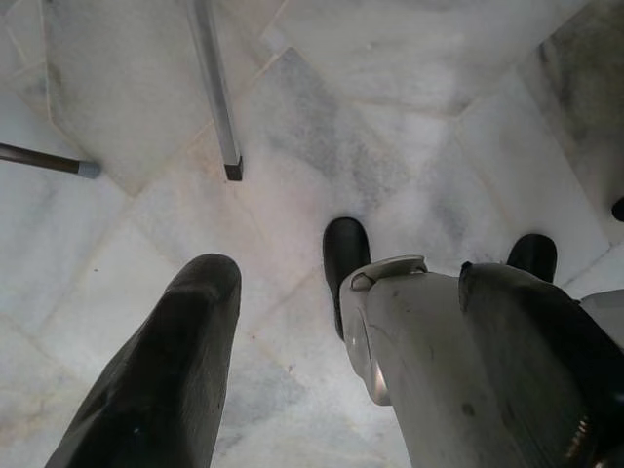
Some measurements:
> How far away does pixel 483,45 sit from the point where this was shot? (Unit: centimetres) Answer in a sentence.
The depth is 58.6 centimeters.
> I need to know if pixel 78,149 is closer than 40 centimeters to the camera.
no
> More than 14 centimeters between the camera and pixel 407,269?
yes
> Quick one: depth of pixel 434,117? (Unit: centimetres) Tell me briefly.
Roughly 59.8 centimeters.
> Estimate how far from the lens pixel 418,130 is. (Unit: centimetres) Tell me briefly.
Looks like 60.0 centimeters.
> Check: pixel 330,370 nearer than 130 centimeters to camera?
yes
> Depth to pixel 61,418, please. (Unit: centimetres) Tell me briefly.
66.3 centimeters.
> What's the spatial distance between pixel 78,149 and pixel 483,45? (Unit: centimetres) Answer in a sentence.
My estimate is 63.5 centimeters.
